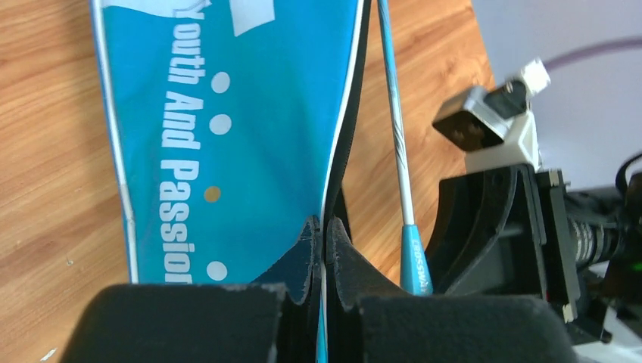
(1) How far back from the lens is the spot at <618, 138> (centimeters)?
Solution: 49.1 cm
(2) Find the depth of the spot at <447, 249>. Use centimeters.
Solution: 21.8 cm
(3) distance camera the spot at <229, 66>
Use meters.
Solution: 0.179 m
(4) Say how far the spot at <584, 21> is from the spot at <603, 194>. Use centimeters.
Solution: 35.0 cm
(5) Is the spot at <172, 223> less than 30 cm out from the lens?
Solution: Yep
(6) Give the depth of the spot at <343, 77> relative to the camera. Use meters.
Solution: 0.147 m
